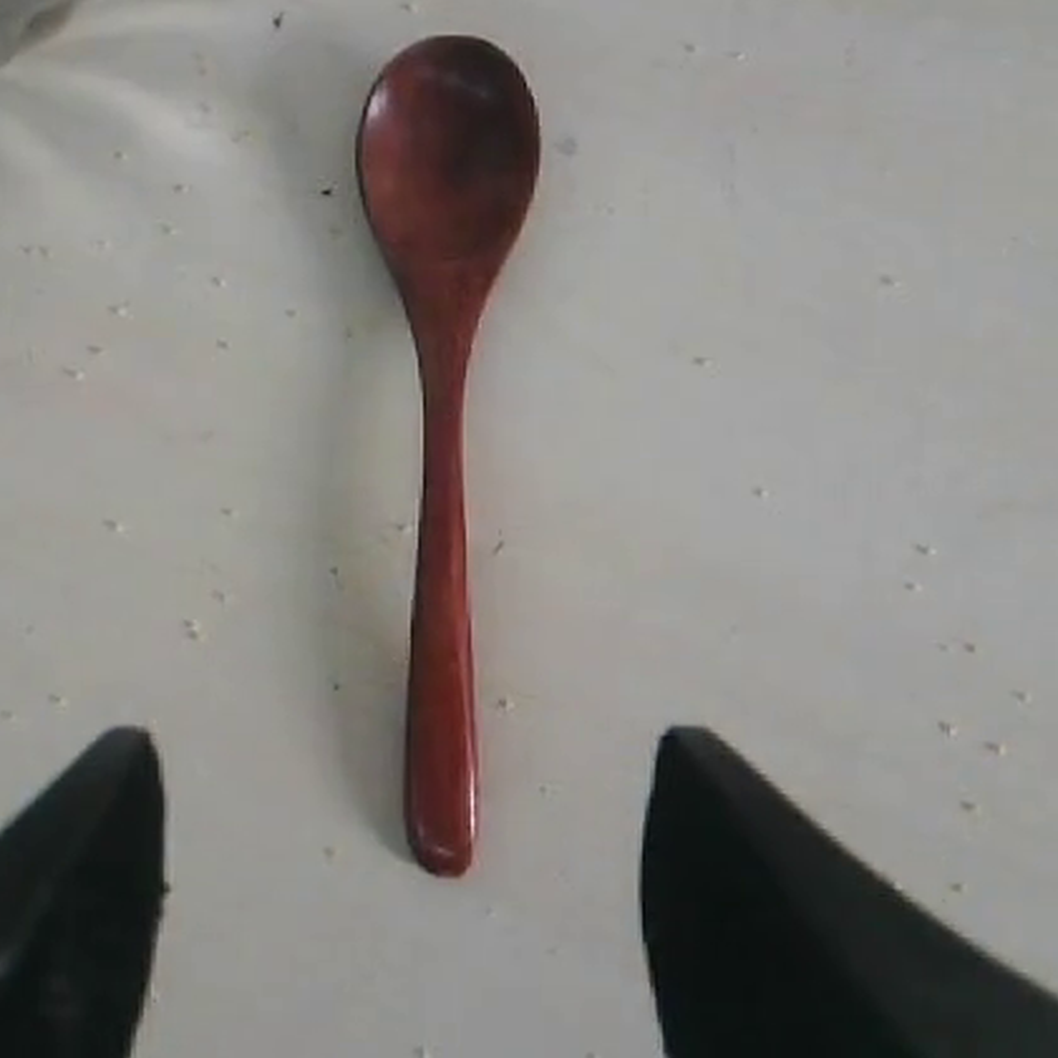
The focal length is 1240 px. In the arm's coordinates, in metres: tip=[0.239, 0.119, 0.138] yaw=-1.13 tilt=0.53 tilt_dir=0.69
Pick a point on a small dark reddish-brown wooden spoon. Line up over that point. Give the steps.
Small dark reddish-brown wooden spoon: at (442, 437)
Spot straight below the gripper: (492, 742)
Error right in the picture ≈ -0.011 m
Error up in the picture ≈ 0.065 m
Picture right, in the arm's axes = (cos(yaw), sin(yaw)) = (cos(-1.13), sin(-1.13)) = (0.427, -0.904)
Picture up, in the arm's axes = (-sin(yaw), cos(yaw)) = (0.904, 0.427)
Move = error right * picture right + error up * picture up = -0.011 * (0.427, -0.904) + 0.065 * (0.904, 0.427) = (0.054, 0.038) m
New position = tip + move = (0.239, 0.119) + (0.054, 0.038) = (0.293, 0.157) m
Length of the move = sqrt(0.054^2 + 0.038^2) = 0.066 m
Lined up to begin with (within 0.02 m)? 0.066 >= 0.02, so no
